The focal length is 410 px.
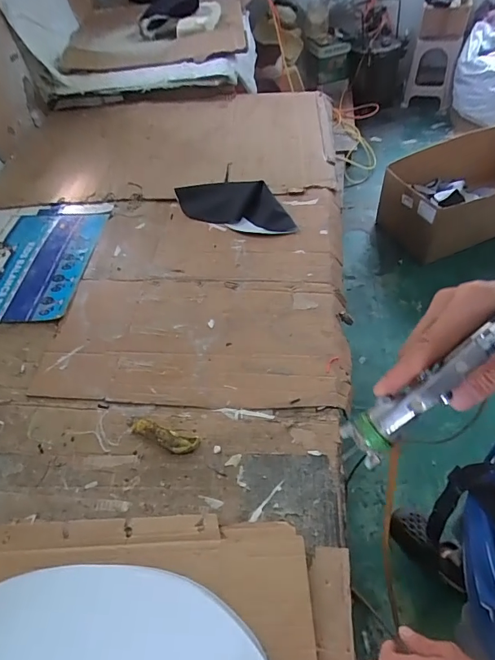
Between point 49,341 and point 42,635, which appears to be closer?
point 42,635

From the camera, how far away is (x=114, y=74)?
186.1 centimetres

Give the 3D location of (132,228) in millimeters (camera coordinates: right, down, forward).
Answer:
(-338, -300, 1213)

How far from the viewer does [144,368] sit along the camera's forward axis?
2.984 feet

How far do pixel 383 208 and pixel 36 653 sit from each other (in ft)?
7.090

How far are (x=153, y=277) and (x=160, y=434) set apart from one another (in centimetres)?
47.1

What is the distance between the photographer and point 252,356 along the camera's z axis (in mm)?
901

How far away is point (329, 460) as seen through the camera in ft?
2.428

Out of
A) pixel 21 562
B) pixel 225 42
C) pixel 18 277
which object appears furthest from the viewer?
pixel 225 42

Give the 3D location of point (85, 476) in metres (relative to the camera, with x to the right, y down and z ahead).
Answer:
(-0.295, 0.267, 0.751)

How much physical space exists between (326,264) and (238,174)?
1.804 feet

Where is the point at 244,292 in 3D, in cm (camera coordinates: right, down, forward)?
(-0.8, -9.4, 103.4)

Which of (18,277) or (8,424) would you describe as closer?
(8,424)

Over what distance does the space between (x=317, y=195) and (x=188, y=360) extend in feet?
2.268

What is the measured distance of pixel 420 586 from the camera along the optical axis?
1172mm

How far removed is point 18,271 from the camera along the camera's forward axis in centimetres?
116.1

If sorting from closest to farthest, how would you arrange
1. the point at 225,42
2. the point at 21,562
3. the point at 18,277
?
1. the point at 21,562
2. the point at 18,277
3. the point at 225,42

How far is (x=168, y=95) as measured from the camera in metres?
1.766

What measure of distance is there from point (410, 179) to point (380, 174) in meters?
0.355

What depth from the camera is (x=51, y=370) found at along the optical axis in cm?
93.4

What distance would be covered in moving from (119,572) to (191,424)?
28.5 cm

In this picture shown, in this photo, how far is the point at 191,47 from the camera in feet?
7.084

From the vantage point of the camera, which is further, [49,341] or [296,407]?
[49,341]
